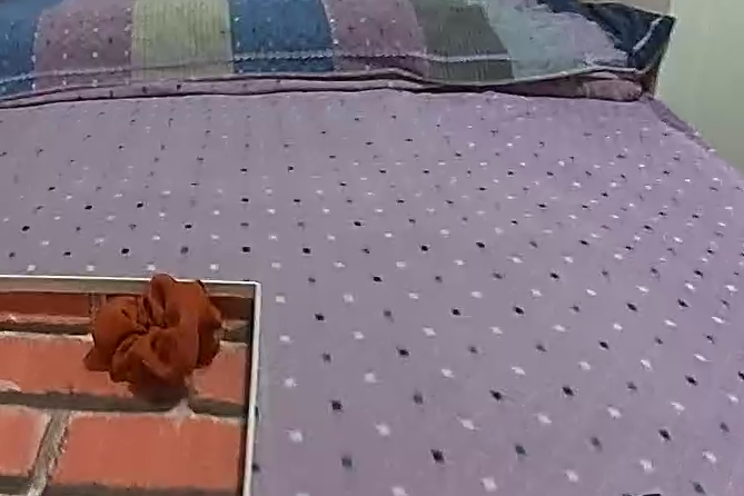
The rust scrunchie less wide than 8.2 inches? (Y/N)
If something is missing from the image, reply unknown.
Answer:
Y
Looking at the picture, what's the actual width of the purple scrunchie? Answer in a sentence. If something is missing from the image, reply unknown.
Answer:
unknown
